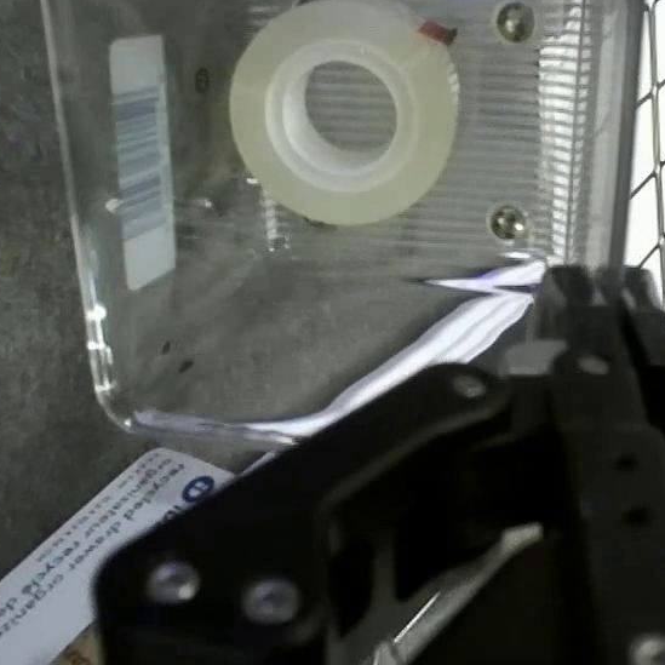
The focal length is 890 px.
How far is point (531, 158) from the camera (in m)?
0.24
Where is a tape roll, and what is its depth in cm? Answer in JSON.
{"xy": [424, 144], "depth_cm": 23.7}
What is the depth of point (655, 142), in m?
0.52
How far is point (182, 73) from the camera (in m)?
0.25
